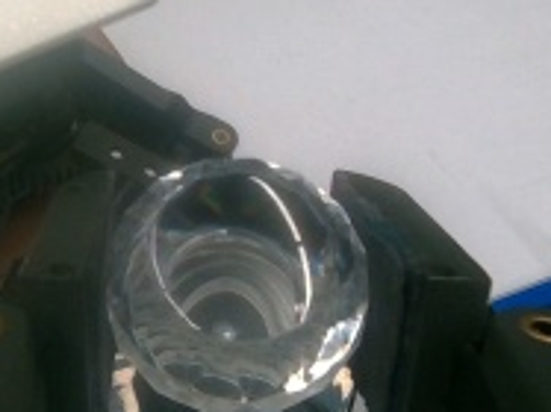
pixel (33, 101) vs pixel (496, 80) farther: Pixel (496, 80)
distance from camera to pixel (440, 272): 7.9 centimeters
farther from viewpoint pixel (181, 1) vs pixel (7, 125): Pixel (181, 1)
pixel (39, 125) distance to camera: 14.8 centimeters
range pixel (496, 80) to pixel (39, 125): 29.7 centimeters
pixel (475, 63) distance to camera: 39.2 centimeters
